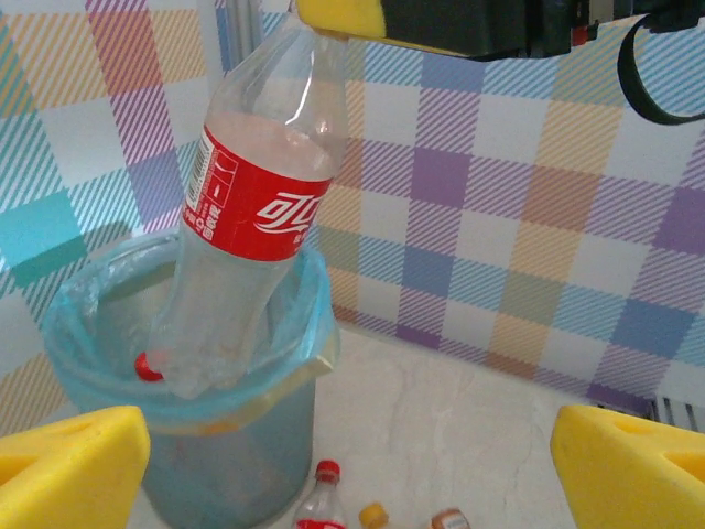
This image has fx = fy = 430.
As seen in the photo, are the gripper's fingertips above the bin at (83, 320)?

No.

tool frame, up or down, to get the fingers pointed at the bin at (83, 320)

For pointing at the bin at (83, 320), the required vertical shift in the gripper frame is down.

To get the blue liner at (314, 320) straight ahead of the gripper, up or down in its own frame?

For pointing at the blue liner at (314, 320), the required vertical shift in the end effector's frame is down.

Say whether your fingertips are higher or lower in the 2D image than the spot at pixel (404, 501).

The fingertips are higher in the 2D image.

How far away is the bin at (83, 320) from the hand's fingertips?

approx 413 millimetres

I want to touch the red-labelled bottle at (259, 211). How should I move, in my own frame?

Travel 37 millimetres left, 14 millimetres up and 105 millimetres forward.

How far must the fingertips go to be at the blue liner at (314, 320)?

Distance is 297 millimetres.

